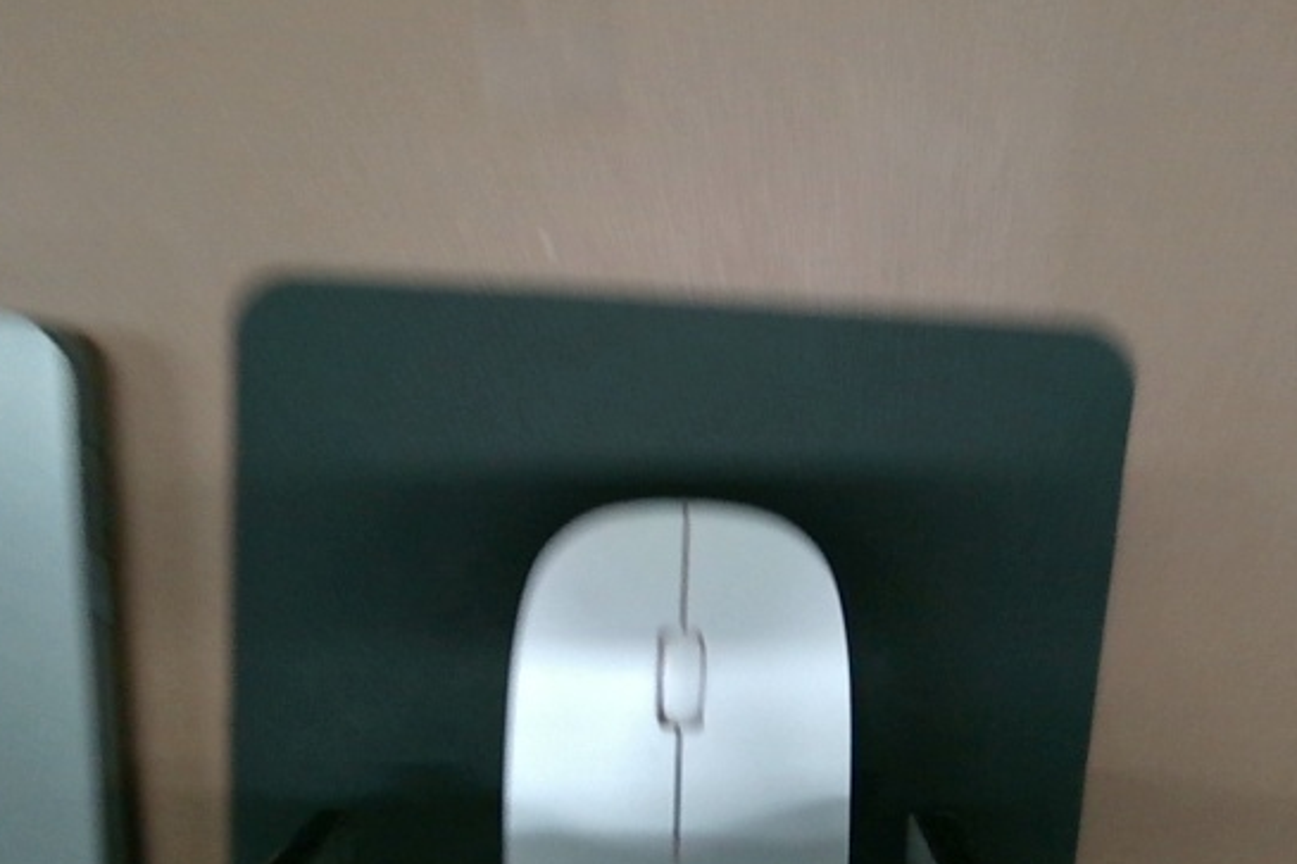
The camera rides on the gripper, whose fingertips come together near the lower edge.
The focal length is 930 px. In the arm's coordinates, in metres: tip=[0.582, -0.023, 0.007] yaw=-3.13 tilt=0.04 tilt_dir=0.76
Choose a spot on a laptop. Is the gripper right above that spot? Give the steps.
Laptop: at (10, 646)
Where the gripper would land: (637, 835)
Gap right in the picture ≈ -0.110 m
Gap up in the picture ≈ 0.036 m
Picture right, in the arm's axes = (cos(yaw), sin(yaw)) = (cos(-3.13), sin(-3.13)) = (-1.000, -0.012)
Picture up, in the arm's axes = (-sin(yaw), cos(yaw)) = (0.012, -1.000)
Move = gap right × picture right + gap up × picture up = -0.110 × (-1.000, -0.012) + 0.036 × (0.012, -1.000) = (0.110, -0.035) m
Goal = tip + move = (0.582, -0.023) + (0.110, -0.035) = (0.692, -0.058) m
Length of the move = √(0.110² + (-0.035)²) = 0.115 m
Lined up (within 0.02 m)? 0.115 ≥ 0.02, so no
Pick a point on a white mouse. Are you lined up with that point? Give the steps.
White mouse: at (681, 789)
Where the gripper would land: (637, 835)
Gap right in the picture ≈ 0.009 m
Gap up in the picture ≈ 0.014 m
Picture right, in the arm's axes = (cos(yaw), sin(yaw)) = (cos(-3.13), sin(-3.13)) = (-1.000, -0.012)
Picture up, in the arm's axes = (-sin(yaw), cos(yaw)) = (0.012, -1.000)
Move = gap right × picture right + gap up × picture up = 0.009 × (-1.000, -0.012) + 0.014 × (0.012, -1.000) = (-0.009, -0.014) m
Goal = tip + move = (0.582, -0.023) + (-0.009, -0.014) = (0.573, -0.037) m
Length of the move = √((-0.009)² + (-0.014)²) = 0.017 m
Lined up (within 0.02 m)? 0.017 < 0.02, so yes
